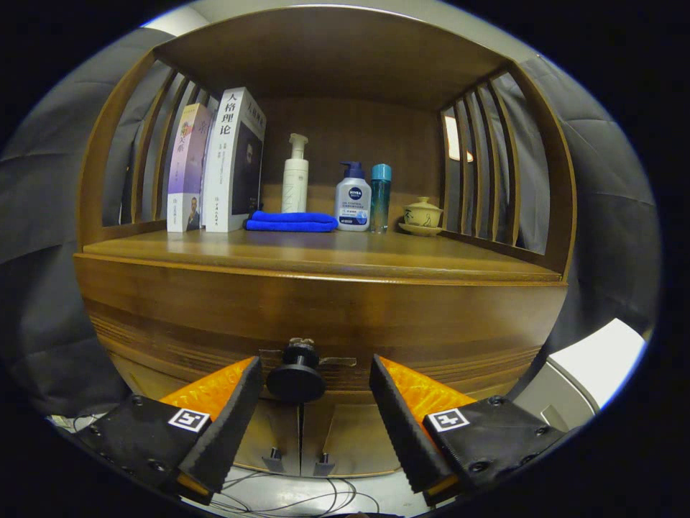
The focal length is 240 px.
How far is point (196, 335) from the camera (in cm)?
17.5
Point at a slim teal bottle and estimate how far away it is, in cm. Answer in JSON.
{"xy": [381, 173], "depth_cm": 36.9}
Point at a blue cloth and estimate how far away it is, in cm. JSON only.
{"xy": [295, 216], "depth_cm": 33.8}
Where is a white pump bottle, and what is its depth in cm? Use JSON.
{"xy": [295, 166], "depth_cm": 36.5}
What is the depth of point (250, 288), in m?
0.161
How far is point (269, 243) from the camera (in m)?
0.232
